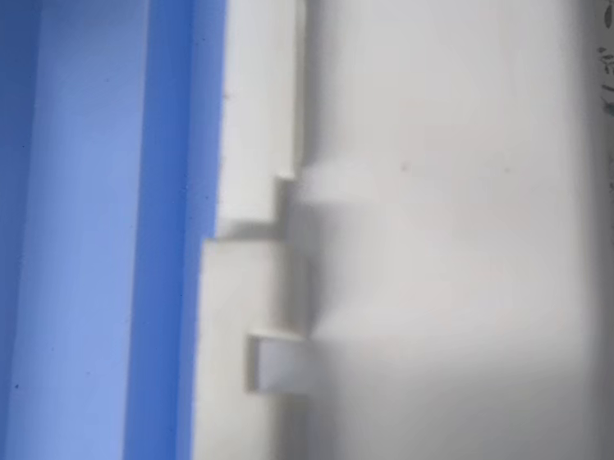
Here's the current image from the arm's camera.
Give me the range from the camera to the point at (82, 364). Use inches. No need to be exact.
It's 8 in away.
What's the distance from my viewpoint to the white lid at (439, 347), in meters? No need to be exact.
I'd estimate 0.07 m.
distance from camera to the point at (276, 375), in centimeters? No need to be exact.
I'd estimate 8 cm.
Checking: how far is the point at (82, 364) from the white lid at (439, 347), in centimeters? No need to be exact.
It comes to 15 cm.
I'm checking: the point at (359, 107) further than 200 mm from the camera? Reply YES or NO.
NO.
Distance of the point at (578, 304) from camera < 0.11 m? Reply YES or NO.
YES.
